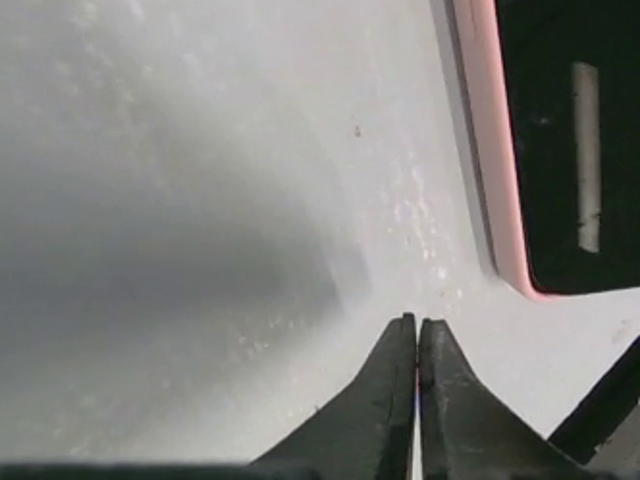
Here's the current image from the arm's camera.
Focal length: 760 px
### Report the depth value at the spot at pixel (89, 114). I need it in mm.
110 mm

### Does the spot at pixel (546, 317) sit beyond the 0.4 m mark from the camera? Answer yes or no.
no

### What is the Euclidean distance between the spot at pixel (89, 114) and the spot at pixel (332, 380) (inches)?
3.3 in

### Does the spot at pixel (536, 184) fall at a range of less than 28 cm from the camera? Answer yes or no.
yes

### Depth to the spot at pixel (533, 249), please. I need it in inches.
7.2 in

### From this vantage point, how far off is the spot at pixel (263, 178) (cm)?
13.4 cm

